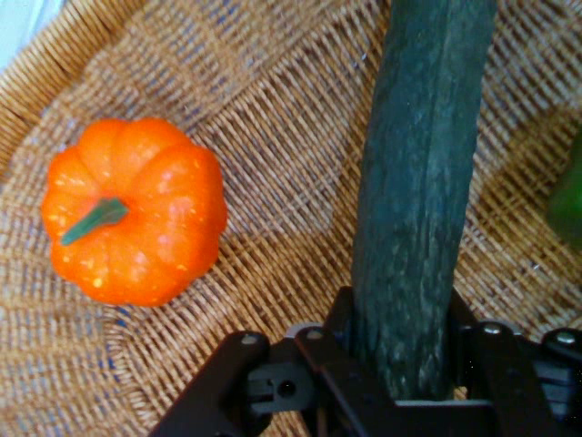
cucumber (x, y): (418, 208)
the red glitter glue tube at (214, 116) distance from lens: No red glitter glue tube in this image.
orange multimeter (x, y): Not in the image.
the pumpkin at (135, 210) physical width: 2.9 in.
